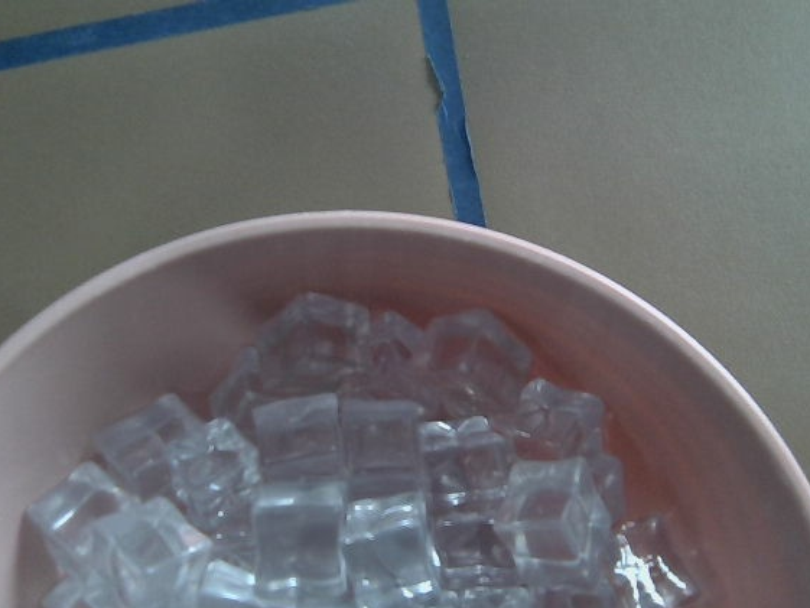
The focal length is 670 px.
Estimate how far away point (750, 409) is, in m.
0.13
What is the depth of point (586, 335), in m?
0.15
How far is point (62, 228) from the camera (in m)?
0.23
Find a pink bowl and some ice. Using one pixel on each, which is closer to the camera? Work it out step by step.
Pink bowl: at (159, 324), depth ≈ 15.6 cm
Ice: at (133, 444), depth ≈ 18.0 cm
Compare the depths: 15.6 < 18.0
Answer: pink bowl
